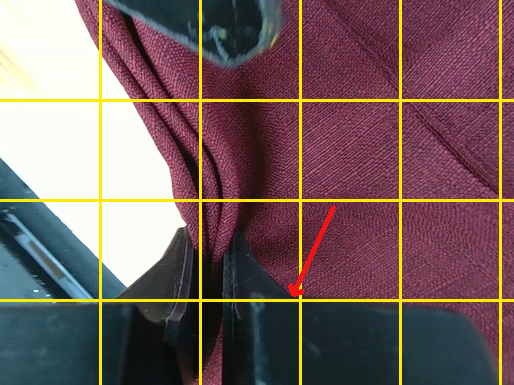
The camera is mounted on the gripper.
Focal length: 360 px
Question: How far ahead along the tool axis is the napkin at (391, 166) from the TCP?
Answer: Around 0.7 centimetres forward.

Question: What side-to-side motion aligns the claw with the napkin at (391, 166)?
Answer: 6.5 centimetres right to line up with the napkin at (391, 166).

